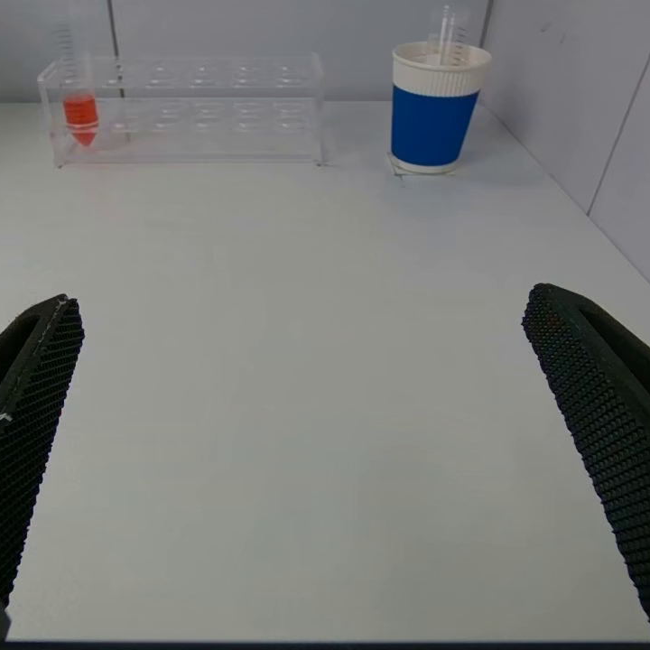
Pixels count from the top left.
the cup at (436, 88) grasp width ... 6.2 cm
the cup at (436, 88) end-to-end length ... 8.7 cm
